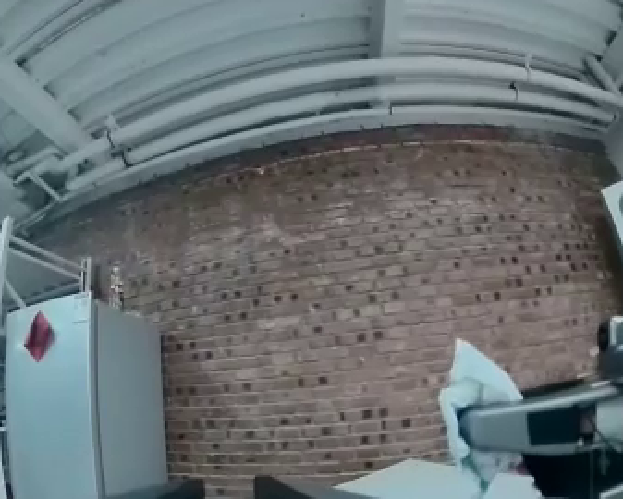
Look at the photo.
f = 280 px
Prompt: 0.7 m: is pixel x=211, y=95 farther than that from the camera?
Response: yep

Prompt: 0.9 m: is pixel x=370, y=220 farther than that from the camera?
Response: yep

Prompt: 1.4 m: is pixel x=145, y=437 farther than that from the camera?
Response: nope

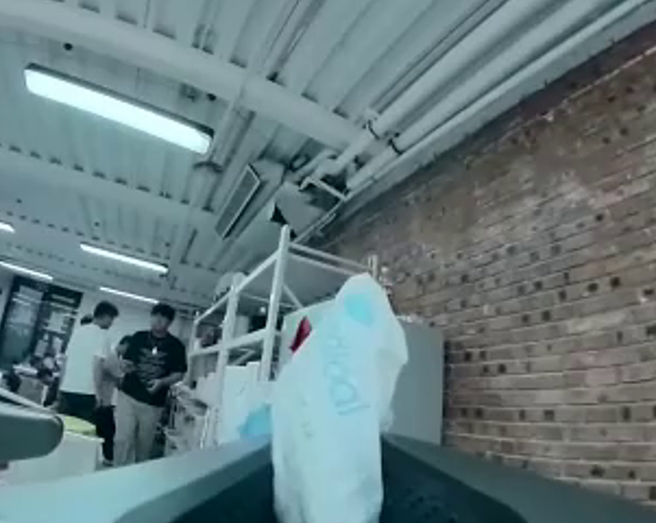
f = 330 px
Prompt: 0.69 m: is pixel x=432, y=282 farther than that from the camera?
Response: yep

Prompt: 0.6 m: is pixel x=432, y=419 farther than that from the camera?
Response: yep

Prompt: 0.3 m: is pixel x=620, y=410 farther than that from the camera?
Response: yep

